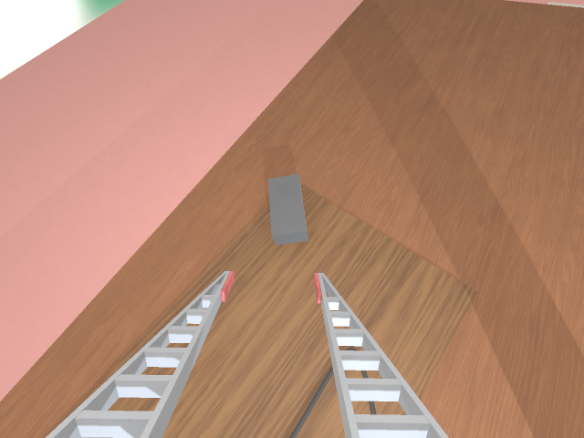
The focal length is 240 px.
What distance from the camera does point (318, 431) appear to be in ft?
0.83

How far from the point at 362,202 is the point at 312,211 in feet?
0.26

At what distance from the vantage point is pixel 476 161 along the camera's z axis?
38.0 cm

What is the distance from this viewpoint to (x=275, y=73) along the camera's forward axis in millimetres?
2114

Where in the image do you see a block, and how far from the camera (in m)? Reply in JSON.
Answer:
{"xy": [286, 210], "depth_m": 0.340}

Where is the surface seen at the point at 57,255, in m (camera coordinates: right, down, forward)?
(-1.503, 0.231, 1.531)

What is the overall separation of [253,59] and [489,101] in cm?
235.3

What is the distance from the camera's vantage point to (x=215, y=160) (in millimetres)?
1727

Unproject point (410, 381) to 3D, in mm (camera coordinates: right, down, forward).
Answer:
(129, 178, 262)

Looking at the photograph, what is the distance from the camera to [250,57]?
7.486ft

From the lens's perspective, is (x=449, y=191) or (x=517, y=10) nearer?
(x=449, y=191)

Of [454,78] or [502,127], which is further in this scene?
[454,78]

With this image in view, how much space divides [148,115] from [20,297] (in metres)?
1.56

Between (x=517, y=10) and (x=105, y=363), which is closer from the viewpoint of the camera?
(x=105, y=363)

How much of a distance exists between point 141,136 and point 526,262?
2370 mm

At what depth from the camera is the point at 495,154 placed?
0.38 m

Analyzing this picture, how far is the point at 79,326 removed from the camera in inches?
13.51

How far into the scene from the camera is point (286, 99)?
512mm
